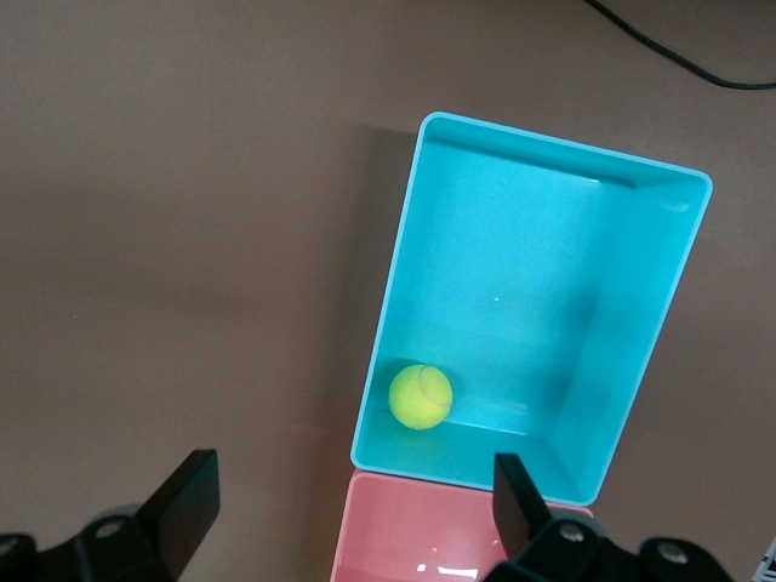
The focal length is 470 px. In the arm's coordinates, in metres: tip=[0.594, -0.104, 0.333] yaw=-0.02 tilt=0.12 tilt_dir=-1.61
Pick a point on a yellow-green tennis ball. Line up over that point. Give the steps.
Yellow-green tennis ball: pixel (418, 393)
Spot straight below the gripper: (377, 274)
Error right in the image ~ 0.040 m
Error up in the image ~ -0.109 m
Image right, in the arm's axes = (cos(yaw), sin(yaw)) = (cos(-0.02), sin(-0.02)) = (1.000, -0.020)
Image up, in the arm's axes = (-sin(yaw), cos(yaw)) = (0.020, 1.000)
Move = error right * image right + error up * image up = 0.040 * (1.000, -0.020) + (-0.109) * (0.020, 1.000) = (0.038, -0.110) m
Goal = tip + move = (0.594, -0.104) + (0.038, -0.110) = (0.632, -0.214) m
Length of the move = sqrt(0.038**2 + (-0.110)**2) = 0.116 m
Lined up before the move (within 0.02 m)? 0.116 >= 0.02, so no
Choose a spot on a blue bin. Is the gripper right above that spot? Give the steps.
Blue bin: pixel (542, 249)
Spot straight below the gripper: (377, 274)
Error right in the image ~ 0.172 m
Error up in the image ~ 0.024 m
Image right, in the arm's axes = (cos(yaw), sin(yaw)) = (cos(-0.02), sin(-0.02)) = (1.000, -0.020)
Image up, in the arm's axes = (-sin(yaw), cos(yaw)) = (0.020, 1.000)
Move = error right * image right + error up * image up = 0.172 * (1.000, -0.020) + 0.024 * (0.020, 1.000) = (0.172, 0.021) m
Goal = tip + move = (0.594, -0.104) + (0.172, 0.021) = (0.766, -0.083) m
Length of the move = sqrt(0.172**2 + 0.021**2) = 0.173 m
Lined up (within 0.02 m)? 0.173 >= 0.02, so no
